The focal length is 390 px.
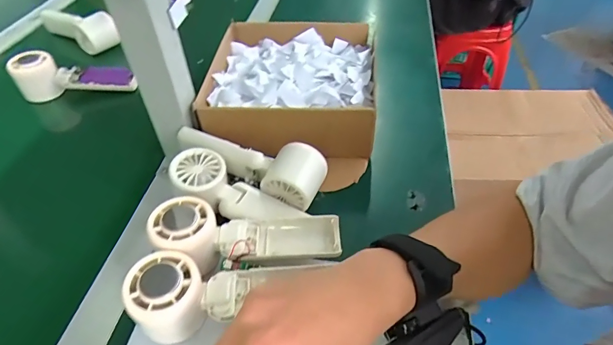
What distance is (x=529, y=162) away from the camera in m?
1.054

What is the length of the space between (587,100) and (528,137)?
0.227 m

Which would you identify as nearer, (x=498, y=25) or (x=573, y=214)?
(x=573, y=214)

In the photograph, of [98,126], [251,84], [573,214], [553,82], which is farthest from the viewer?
[553,82]

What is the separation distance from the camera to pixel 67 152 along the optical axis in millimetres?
646

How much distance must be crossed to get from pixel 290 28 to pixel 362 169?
242 millimetres

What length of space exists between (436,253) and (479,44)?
1.295 m

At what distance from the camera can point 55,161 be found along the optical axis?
0.648 meters

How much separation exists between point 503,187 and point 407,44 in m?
0.498

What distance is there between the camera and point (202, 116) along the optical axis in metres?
0.433

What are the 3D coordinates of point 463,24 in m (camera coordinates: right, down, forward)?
(0.502, -0.475, 1.262)

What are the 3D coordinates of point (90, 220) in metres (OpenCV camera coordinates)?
(-0.386, 0.087, 0.706)

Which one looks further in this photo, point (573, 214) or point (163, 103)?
point (163, 103)

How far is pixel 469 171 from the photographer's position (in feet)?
3.345

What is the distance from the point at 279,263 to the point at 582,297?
0.843 feet

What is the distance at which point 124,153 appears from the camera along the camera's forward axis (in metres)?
0.659

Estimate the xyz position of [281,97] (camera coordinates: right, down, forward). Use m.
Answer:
(-0.028, -0.086, 0.452)

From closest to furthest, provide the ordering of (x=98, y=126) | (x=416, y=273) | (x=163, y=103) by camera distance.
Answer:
(x=416, y=273), (x=163, y=103), (x=98, y=126)

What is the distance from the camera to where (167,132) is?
1.471 feet

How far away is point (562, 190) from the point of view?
0.310 meters

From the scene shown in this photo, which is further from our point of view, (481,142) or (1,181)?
(481,142)

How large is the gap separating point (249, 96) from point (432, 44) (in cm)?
36.7

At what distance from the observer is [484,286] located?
1.103ft
